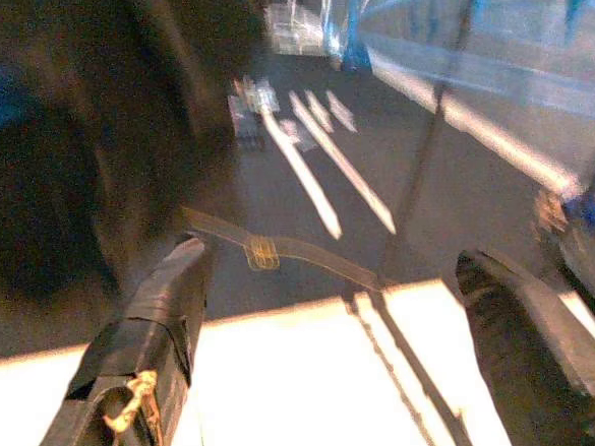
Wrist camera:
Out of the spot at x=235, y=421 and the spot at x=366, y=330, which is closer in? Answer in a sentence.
Of the spot at x=235, y=421 and the spot at x=366, y=330, the lower depth value goes to the spot at x=235, y=421.
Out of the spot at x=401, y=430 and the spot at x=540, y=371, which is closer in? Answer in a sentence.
Of the spot at x=401, y=430 and the spot at x=540, y=371, the lower depth value goes to the spot at x=540, y=371.
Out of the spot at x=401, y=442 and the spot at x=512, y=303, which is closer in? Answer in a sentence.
Of the spot at x=401, y=442 and the spot at x=512, y=303, the lower depth value goes to the spot at x=512, y=303.
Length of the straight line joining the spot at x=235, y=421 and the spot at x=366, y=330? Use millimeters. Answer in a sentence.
In the real scene, the spot at x=235, y=421 and the spot at x=366, y=330 are separated by 374 mm, point to point.
